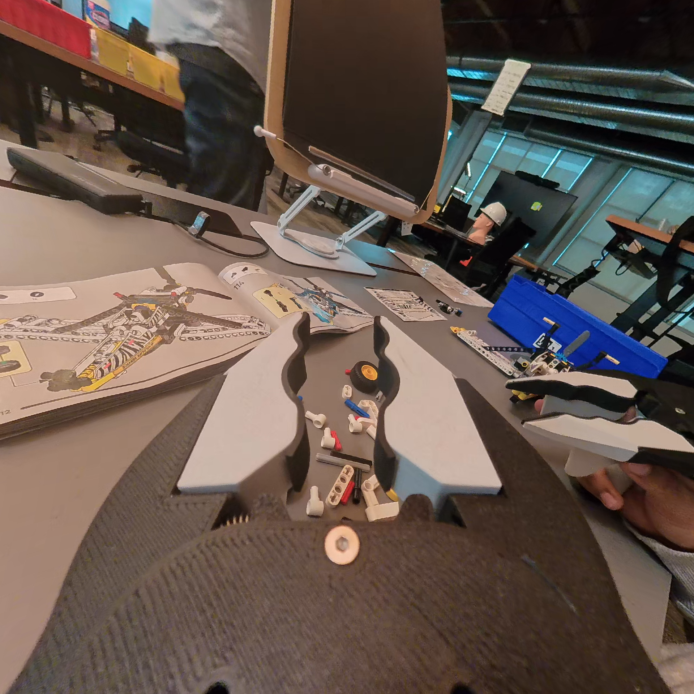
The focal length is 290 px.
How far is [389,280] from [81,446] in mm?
547

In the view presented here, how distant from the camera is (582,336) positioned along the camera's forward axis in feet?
1.482

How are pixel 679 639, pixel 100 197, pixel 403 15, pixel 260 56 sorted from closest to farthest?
pixel 679 639 < pixel 100 197 < pixel 403 15 < pixel 260 56

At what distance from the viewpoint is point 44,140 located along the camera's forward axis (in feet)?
7.786

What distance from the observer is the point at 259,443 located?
72 millimetres

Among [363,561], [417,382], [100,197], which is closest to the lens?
[363,561]

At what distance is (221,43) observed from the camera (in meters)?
0.775

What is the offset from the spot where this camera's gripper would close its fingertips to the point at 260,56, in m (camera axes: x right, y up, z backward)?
(-0.248, 0.816, -0.679)

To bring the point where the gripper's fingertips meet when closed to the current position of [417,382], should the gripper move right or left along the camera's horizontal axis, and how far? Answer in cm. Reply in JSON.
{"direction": "right", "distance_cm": 2.2}

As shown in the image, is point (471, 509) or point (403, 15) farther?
point (403, 15)

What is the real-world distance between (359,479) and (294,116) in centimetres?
40.1

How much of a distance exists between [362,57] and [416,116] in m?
0.117

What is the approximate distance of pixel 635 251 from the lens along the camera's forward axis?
5.019 feet

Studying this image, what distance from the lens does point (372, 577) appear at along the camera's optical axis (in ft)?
0.152

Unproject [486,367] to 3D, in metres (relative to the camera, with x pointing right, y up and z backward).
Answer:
(0.213, -0.031, -0.444)

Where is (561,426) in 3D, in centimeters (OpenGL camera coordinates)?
(15.1, -5.6, -20.4)

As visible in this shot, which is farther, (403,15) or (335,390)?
(403,15)

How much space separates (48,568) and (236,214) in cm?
56.2

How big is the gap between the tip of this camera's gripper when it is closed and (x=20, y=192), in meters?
0.409

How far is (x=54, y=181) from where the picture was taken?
33.9cm

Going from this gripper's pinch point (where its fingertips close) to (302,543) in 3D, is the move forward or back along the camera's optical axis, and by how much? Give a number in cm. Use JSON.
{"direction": "back", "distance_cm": 10.2}

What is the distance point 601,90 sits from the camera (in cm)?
386.7

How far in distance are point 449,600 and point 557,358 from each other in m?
0.462

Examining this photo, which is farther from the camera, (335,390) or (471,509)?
(335,390)

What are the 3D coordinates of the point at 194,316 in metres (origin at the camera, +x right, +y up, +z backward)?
(-0.123, 0.025, -0.235)

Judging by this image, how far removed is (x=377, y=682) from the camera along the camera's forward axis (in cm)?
3.7

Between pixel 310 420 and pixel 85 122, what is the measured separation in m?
4.853
